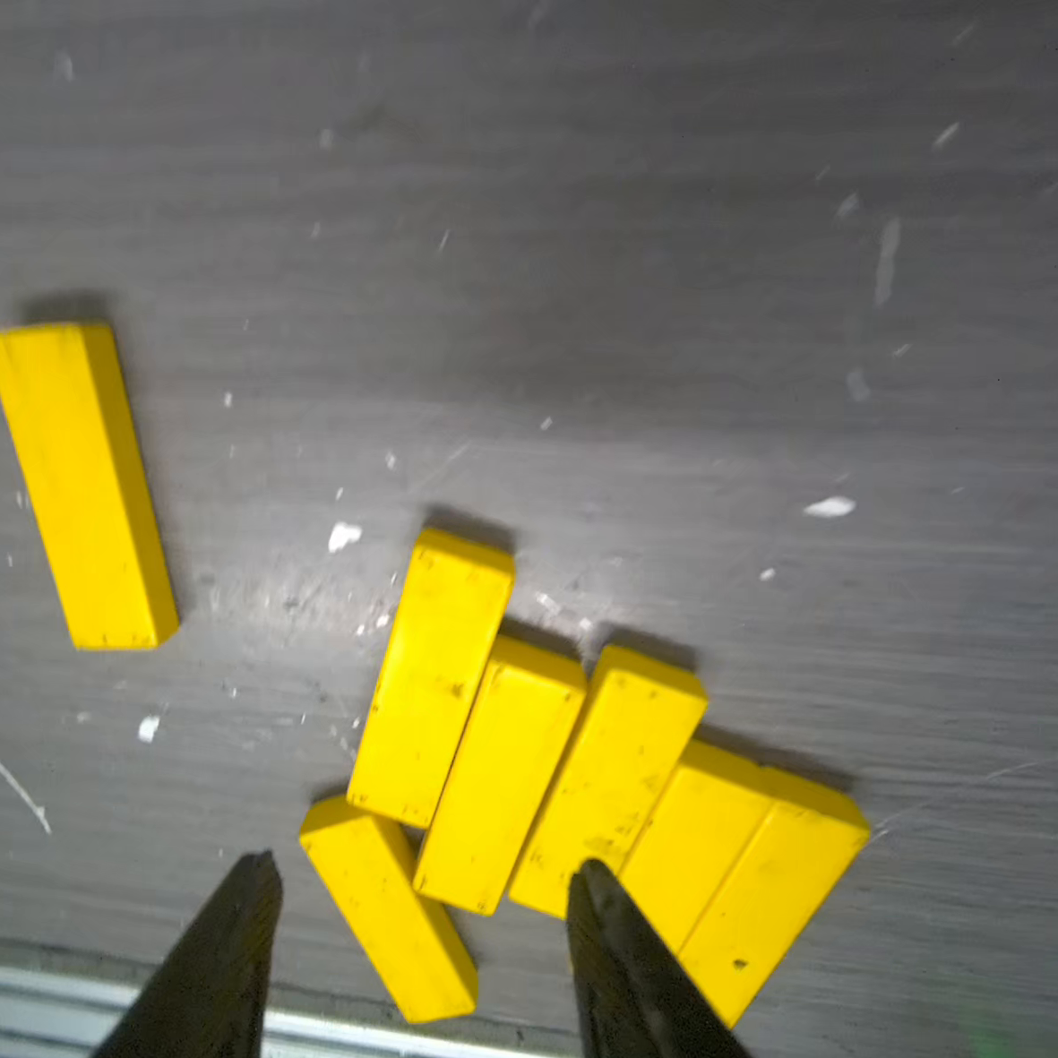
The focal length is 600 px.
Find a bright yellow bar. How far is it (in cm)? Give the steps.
Position in the image: (55, 364)
Edges: (30, 500), (143, 473)
Span in pixels = √((143 − 30)² + (500 − 473)²) = 116 px
Real span ≈ 3.4 cm
Distance = focal length × real span / span in pixels = 600 × 3.4 / 116 = 17.6 cm
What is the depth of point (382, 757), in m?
0.194
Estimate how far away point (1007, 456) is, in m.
0.156
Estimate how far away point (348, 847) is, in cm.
21.0
